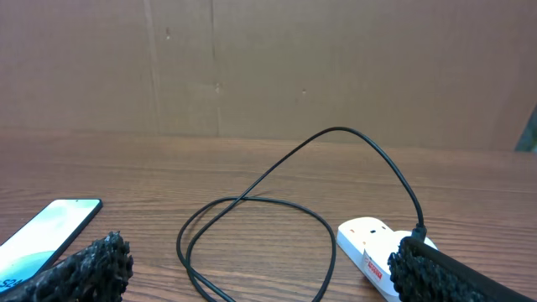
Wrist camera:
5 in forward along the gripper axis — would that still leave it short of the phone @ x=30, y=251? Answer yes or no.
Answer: Yes.
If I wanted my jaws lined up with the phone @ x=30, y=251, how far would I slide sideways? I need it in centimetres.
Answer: 28.0 cm to the left.
